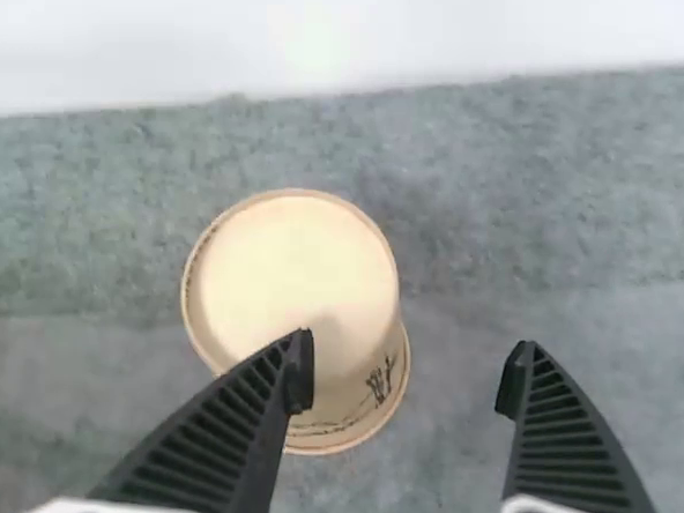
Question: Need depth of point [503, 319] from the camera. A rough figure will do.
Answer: 0.21 m.

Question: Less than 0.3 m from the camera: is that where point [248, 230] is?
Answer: Yes.

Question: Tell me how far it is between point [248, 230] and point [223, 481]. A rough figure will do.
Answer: 0.08 m.

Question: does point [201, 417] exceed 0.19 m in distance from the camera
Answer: No.

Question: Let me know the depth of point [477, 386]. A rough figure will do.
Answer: 0.20 m.

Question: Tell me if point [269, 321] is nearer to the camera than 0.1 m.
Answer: No.

